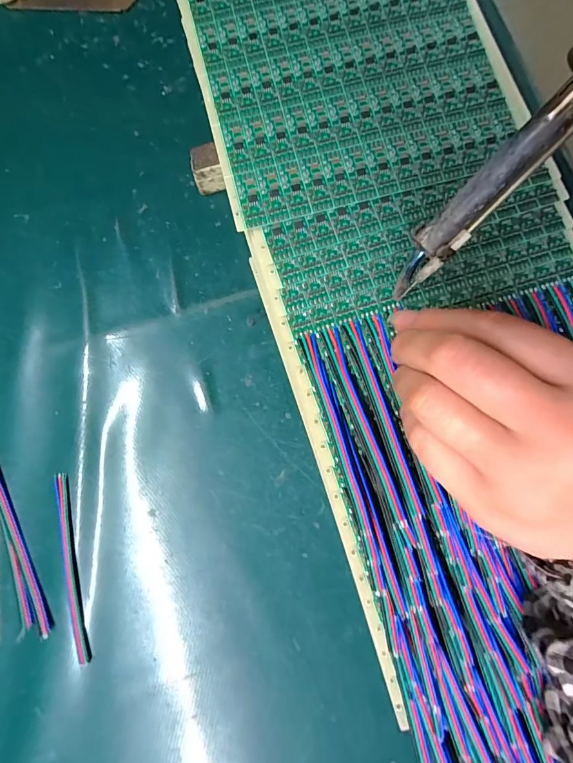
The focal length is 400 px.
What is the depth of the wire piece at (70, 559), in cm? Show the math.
Edges: (60, 473), (85, 665)
Actual size ≈ 10.6 cm
Size in the image = sqrt((85 - 60)^2 + (665 - 473)^2) = 194 px
Distance from the camera = focal length * actual size / size in the image = 400 * 10.6 / 194 = 21.9 cm
